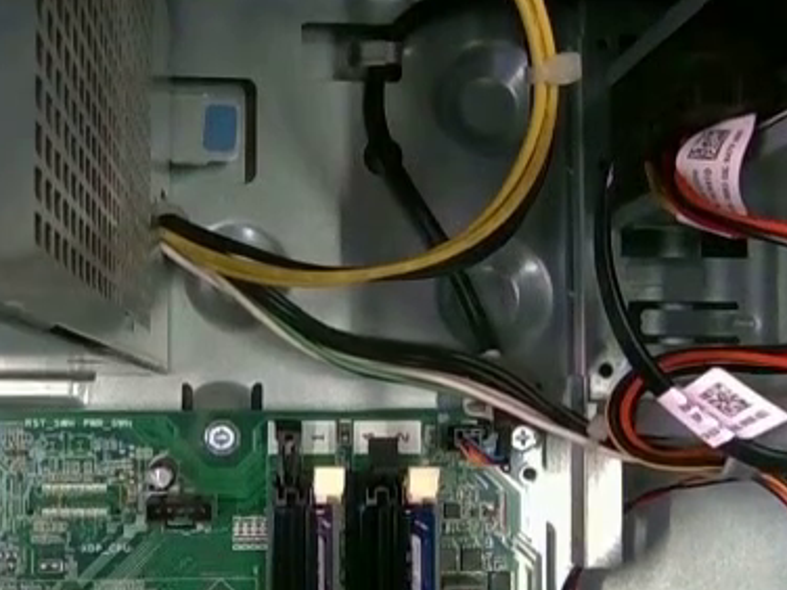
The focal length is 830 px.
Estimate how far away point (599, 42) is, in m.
0.21
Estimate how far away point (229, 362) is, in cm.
20.9
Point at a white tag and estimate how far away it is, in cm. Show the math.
Position in the image: (708, 164)
Edge pixels: (676, 158), (741, 163)
Apparent span = sqrt((741 - 676)^2 + (163 - 158)^2) = 65 px
Physical span: about 1.2 cm
Distance = focal length * physical span / apparent span = 830 * 1.2 / 65 = 15.3 cm
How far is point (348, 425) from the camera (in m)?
0.20
